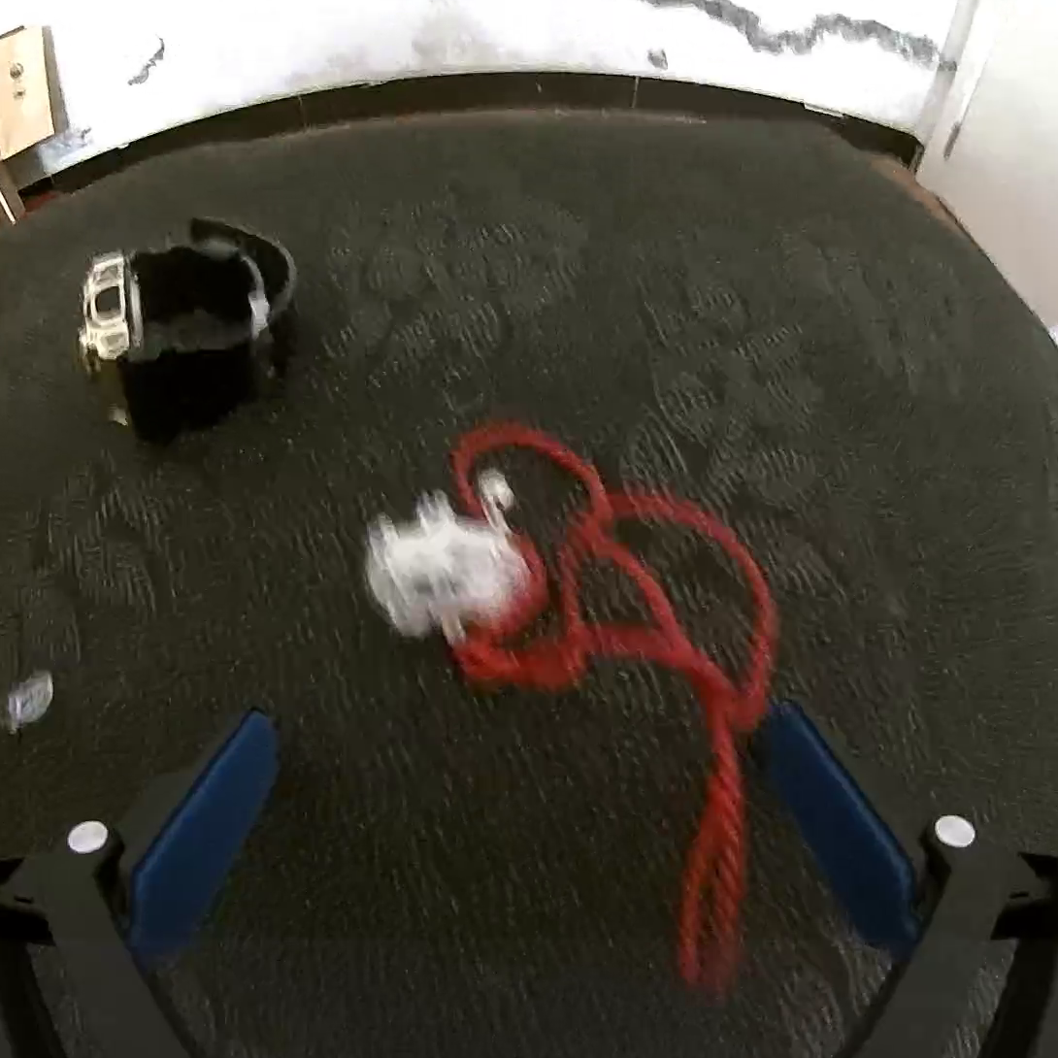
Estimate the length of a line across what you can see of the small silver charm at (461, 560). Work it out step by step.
Physical span ≈ 3.1 cm
Opposite edges: (373, 596), (511, 541)
Span in the image = sqrt((511 - 373)^2 + (596 - 541)^2) = 149 px
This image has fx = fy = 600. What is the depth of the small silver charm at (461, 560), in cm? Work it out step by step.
Depth = focal length * physical span / span in the image = 600 * 3.1 / 149 = 12.5 cm
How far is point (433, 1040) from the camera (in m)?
0.084
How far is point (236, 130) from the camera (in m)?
1.087
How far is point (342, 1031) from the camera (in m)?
0.083
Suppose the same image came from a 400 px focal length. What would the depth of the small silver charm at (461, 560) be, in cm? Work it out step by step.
Depth = focal length * physical span / span in the image = 400 * 3.1 / 149 = 8.3 cm
